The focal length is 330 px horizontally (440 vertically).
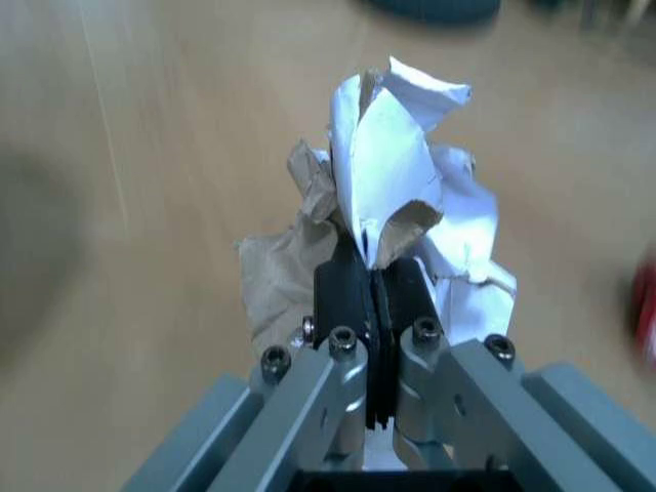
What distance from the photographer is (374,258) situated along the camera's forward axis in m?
0.132

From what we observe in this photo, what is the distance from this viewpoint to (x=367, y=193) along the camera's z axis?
0.447 feet

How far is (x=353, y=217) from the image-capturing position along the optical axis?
13.4 cm

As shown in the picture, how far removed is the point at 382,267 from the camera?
0.424 ft

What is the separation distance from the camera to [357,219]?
5.29 inches

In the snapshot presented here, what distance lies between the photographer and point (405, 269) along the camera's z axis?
126mm
